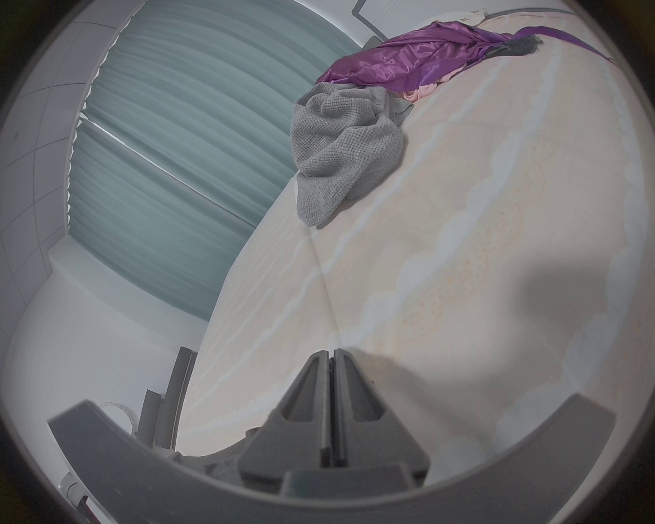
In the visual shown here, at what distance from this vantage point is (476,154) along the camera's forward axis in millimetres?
82

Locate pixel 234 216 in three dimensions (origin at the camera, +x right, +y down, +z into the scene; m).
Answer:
(-0.796, -0.395, 1.387)

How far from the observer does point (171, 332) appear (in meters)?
1.772

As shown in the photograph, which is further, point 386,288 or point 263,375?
point 263,375

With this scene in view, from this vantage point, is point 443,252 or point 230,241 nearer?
point 443,252

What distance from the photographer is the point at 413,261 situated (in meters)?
0.091

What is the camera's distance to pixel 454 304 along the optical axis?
64mm

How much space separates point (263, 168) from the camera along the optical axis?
1.209m

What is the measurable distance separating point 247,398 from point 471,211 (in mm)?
254

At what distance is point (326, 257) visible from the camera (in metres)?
0.169

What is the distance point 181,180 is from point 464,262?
1.770m

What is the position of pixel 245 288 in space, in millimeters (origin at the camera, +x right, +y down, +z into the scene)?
(-199, 65, 406)

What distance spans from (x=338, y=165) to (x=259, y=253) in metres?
0.382

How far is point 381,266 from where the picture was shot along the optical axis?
108 millimetres

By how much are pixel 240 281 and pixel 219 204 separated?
114.7 centimetres

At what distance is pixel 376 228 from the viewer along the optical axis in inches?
5.18

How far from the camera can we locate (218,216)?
1.357 meters

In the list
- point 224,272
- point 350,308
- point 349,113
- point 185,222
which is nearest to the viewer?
point 350,308

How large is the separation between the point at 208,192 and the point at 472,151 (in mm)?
1643

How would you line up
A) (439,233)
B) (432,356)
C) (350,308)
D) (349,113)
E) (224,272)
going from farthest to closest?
(224,272) → (349,113) → (350,308) → (439,233) → (432,356)

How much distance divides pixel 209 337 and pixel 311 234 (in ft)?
1.969

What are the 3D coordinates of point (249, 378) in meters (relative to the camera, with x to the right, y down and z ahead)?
(-0.091, 0.135, 0.172)

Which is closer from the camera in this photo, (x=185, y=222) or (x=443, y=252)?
(x=443, y=252)
